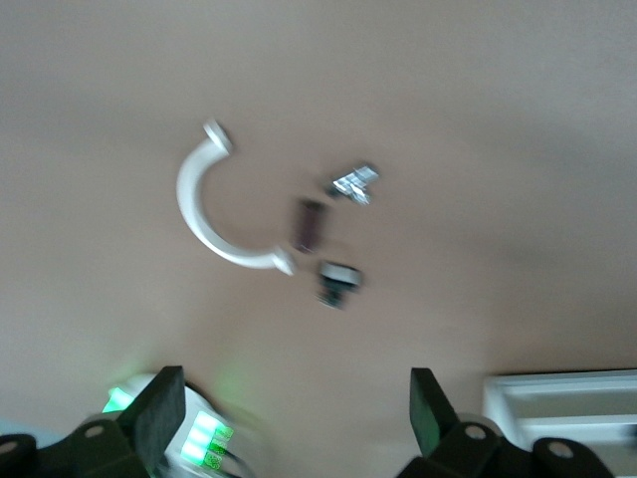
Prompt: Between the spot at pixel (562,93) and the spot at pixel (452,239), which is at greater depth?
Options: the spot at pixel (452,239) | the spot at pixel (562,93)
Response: the spot at pixel (452,239)

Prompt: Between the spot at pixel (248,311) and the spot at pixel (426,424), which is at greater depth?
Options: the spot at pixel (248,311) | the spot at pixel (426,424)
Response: the spot at pixel (248,311)

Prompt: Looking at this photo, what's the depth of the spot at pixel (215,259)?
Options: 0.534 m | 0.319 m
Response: 0.534 m

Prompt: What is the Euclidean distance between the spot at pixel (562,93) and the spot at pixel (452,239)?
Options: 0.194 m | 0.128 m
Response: 0.194 m

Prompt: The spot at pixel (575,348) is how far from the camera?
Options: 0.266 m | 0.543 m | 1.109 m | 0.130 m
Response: 0.543 m

